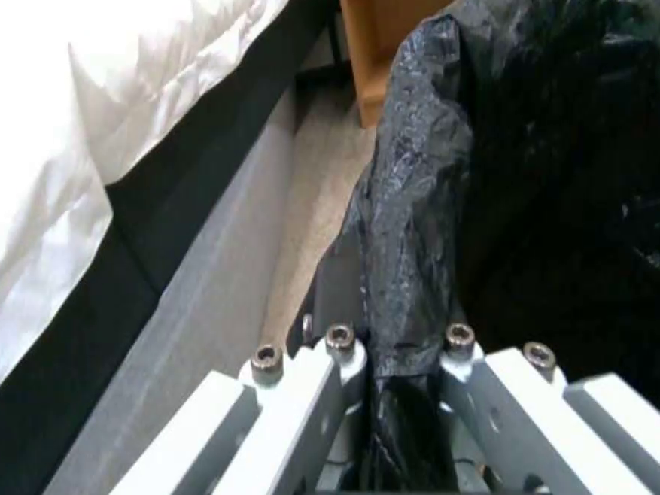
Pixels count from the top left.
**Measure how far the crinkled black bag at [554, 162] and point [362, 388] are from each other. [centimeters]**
13.9 cm

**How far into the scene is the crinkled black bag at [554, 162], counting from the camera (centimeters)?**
17.1 cm

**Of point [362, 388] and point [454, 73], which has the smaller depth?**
point [362, 388]

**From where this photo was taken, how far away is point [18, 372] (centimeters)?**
29.2 cm

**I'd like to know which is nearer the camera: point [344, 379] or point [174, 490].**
point [174, 490]

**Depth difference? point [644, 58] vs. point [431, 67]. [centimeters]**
2.5 cm

